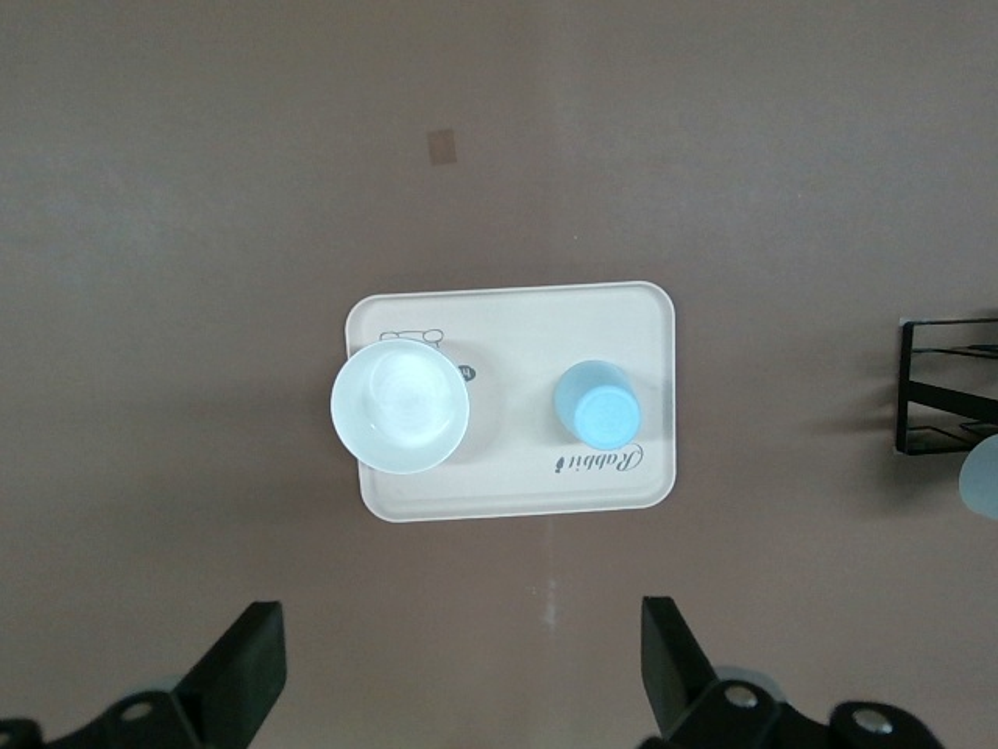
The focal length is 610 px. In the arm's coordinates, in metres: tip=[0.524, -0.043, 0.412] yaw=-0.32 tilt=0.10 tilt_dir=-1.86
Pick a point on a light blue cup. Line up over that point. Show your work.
Light blue cup: pixel (598, 409)
Going straight down, the gripper lands at: (491, 365)
Offset right in the picture ≈ 0.086 m
Offset up in the picture ≈ -0.023 m
Picture right, in the arm's axes = (cos(yaw), sin(yaw)) = (cos(-0.32), sin(-0.32)) = (0.949, -0.315)
Picture up, in the arm's axes = (-sin(yaw), cos(yaw)) = (0.315, 0.949)
Move = offset right × picture right + offset up × picture up = 0.086 × (0.949, -0.315) + (-0.023) × (0.315, 0.949) = (0.074, -0.049) m
New position = tip + move = (0.524, -0.043) + (0.074, -0.049) = (0.598, -0.092) m
Distance to move = √(0.074² + (-0.049)²) = 0.089 m
Lined up before moving (within 0.02 m)? 0.089 ≥ 0.02, so no
